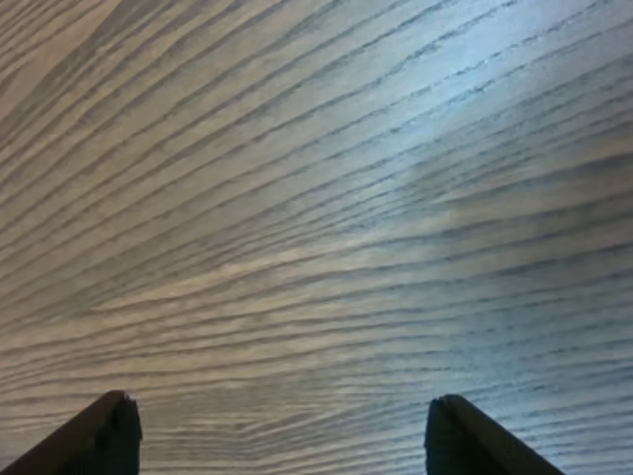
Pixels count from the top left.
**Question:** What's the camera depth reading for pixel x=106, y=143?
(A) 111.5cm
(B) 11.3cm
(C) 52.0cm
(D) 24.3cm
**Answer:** (D)

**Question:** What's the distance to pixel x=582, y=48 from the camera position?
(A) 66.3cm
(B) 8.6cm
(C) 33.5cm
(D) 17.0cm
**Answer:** (D)

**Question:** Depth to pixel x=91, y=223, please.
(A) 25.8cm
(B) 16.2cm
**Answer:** (A)

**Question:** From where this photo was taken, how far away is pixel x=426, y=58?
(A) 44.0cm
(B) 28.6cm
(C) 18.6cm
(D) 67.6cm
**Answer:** (C)

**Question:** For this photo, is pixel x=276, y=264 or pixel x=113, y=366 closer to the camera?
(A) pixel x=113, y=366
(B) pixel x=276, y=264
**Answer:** (B)

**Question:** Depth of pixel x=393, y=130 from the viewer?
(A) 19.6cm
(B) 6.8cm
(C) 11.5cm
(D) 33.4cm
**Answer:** (A)

